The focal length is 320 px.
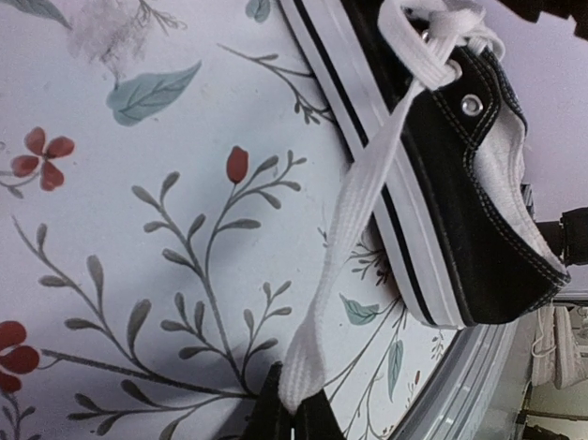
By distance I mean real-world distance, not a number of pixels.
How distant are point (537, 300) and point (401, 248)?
6.6 cm

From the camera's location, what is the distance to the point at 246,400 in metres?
0.088

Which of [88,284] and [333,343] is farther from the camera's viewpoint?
[333,343]

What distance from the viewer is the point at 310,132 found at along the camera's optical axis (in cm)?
11.5

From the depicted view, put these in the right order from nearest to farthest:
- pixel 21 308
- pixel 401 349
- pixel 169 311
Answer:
pixel 21 308 < pixel 169 311 < pixel 401 349

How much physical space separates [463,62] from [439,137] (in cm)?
3.2

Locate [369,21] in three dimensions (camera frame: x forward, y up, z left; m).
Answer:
(0.094, 0.069, -0.026)

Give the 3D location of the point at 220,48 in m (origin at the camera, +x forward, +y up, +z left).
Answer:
(0.090, 0.055, 0.023)

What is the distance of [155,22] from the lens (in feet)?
0.247

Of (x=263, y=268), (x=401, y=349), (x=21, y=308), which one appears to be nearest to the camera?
(x=21, y=308)

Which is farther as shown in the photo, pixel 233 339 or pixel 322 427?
pixel 233 339

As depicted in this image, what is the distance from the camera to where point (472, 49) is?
9.8 cm

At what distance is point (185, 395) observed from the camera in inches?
2.97

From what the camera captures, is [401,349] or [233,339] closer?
[233,339]

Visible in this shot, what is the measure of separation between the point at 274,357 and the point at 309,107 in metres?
0.090

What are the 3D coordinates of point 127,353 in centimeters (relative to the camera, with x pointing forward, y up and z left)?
(6.7, -3.3, 4.1)

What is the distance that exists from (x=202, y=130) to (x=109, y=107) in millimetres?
27

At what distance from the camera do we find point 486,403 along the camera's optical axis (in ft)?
0.906

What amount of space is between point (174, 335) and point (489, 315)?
12.2cm

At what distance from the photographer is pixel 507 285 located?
0.110 m

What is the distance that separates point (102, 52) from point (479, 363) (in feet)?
1.130

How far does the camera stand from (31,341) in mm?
51

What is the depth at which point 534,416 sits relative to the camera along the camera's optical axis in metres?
0.538
